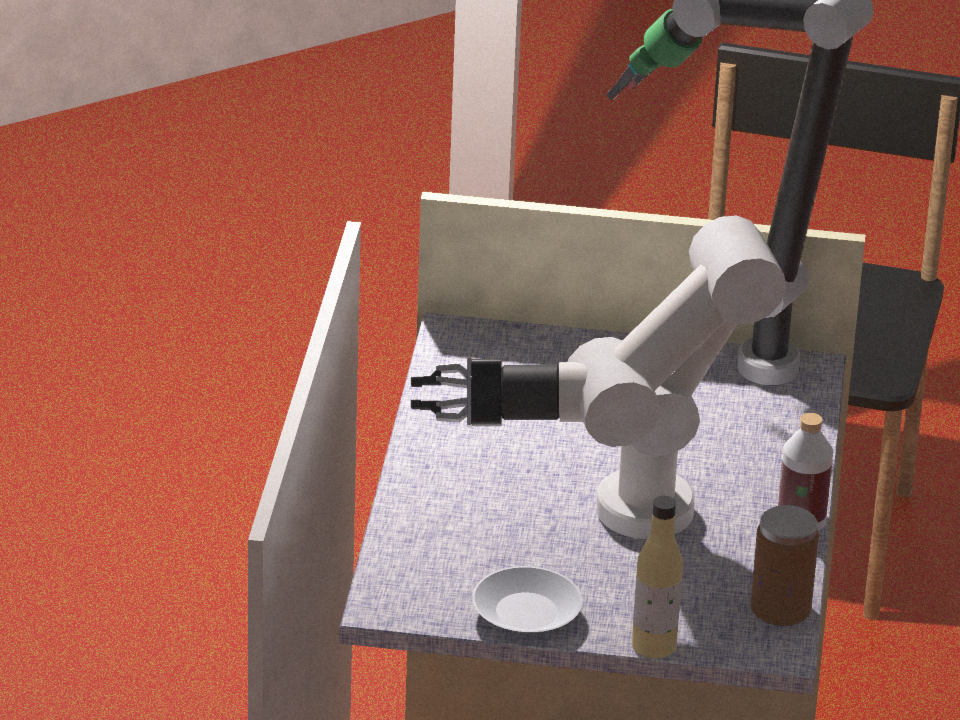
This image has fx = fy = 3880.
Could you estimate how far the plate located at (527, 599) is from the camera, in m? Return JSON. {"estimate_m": 5.22}
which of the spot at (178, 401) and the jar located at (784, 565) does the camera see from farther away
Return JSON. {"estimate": "spot at (178, 401)"}
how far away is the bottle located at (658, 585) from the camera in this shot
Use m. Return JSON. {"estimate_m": 5.06}
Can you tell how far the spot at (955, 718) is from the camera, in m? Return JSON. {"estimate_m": 6.45}
